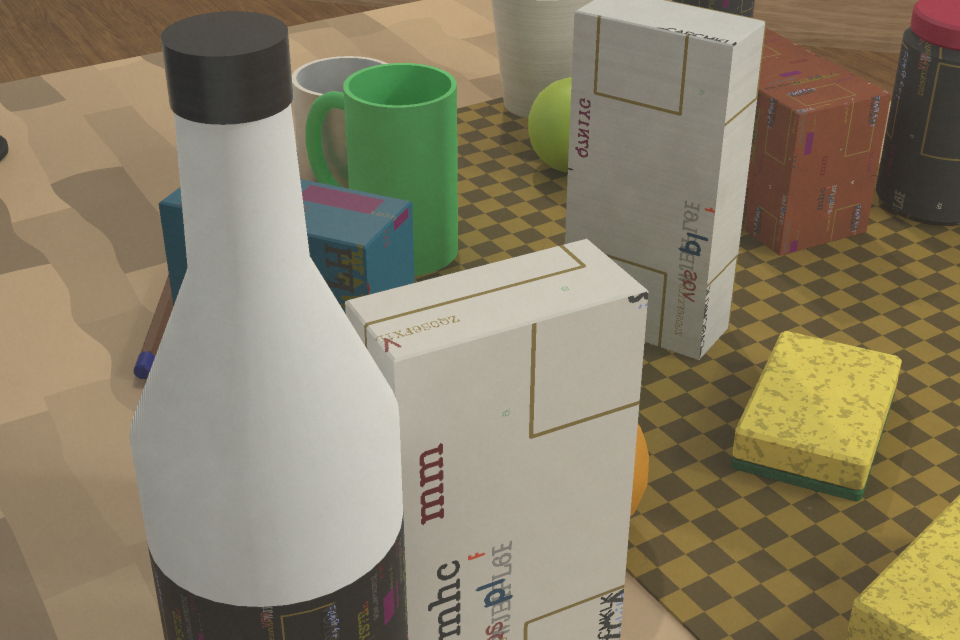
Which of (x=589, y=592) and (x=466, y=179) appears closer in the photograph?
(x=589, y=592)

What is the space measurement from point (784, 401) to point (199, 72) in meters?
0.42

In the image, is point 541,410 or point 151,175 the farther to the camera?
point 151,175

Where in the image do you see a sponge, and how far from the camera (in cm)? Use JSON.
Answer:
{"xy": [817, 415], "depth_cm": 64.8}

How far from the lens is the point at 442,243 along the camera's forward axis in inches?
31.68

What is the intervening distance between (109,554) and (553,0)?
0.52 metres

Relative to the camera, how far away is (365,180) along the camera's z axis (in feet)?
2.55

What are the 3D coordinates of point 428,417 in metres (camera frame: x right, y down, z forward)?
(-0.016, 0.031, 0.424)

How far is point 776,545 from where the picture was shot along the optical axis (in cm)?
60.6

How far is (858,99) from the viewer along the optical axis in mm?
791

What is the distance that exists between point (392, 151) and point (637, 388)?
338 mm

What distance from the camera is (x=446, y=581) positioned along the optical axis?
18.32 inches

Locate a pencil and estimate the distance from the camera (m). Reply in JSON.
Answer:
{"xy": [154, 333], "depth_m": 0.740}

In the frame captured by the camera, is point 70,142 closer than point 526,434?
No

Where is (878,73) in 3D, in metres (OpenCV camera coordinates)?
(1.031, -0.638, 3.454)

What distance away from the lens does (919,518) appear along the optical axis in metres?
0.62

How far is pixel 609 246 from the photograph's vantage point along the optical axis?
0.73 meters

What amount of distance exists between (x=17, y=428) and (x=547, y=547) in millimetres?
330

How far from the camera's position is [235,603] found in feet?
1.21
